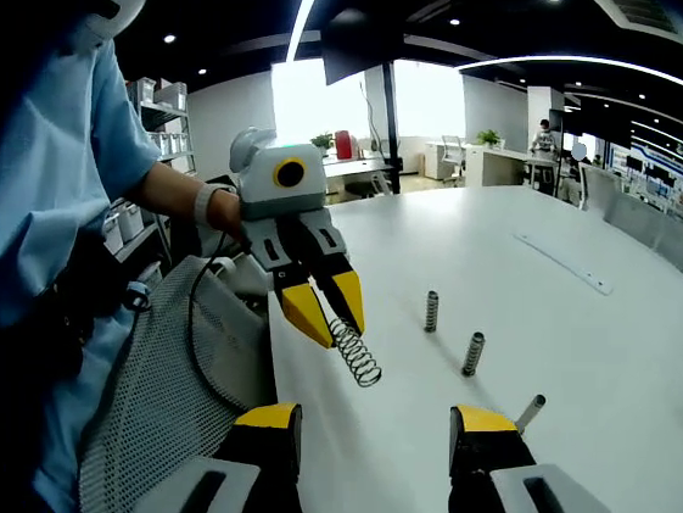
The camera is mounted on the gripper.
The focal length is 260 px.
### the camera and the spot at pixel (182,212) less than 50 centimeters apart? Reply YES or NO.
YES

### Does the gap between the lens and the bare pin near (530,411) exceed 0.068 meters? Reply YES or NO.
YES

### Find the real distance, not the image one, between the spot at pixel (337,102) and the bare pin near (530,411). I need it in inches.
around 185.8 inches

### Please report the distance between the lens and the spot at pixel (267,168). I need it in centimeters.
around 19.0 centimeters

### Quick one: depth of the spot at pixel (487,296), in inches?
around 14.0 inches

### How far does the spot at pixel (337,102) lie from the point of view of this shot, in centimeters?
around 392.9 centimeters

